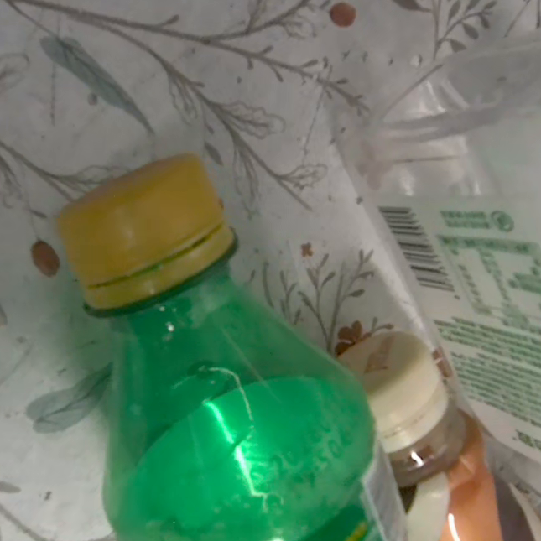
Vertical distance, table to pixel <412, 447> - 32mm
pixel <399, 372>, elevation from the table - 28mm
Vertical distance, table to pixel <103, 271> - 39mm
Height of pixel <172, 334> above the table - 42mm
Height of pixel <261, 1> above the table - 0mm
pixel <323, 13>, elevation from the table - 0mm
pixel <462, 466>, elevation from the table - 36mm
